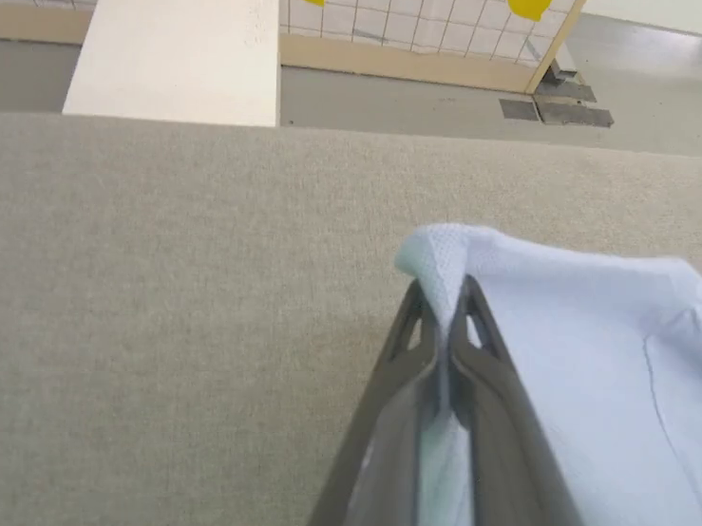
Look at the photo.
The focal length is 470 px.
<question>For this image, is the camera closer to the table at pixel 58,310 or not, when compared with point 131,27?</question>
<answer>yes</answer>
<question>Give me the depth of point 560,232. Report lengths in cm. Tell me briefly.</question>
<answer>The distance between the lens and point 560,232 is 27.4 centimetres.</answer>
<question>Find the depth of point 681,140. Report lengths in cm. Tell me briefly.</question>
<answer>The estimated depth of point 681,140 from the camera is 91.6 centimetres.</answer>
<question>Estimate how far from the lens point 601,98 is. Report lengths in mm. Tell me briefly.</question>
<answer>Point 601,98 has a depth from the camera of 944 millimetres.</answer>
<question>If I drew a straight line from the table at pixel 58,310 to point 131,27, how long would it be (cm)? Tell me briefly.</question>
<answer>The table at pixel 58,310 and point 131,27 sit about 54.4 centimetres from each other.</answer>
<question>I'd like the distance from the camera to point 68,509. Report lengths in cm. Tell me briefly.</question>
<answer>Point 68,509 has a depth from the camera of 18.2 centimetres.</answer>
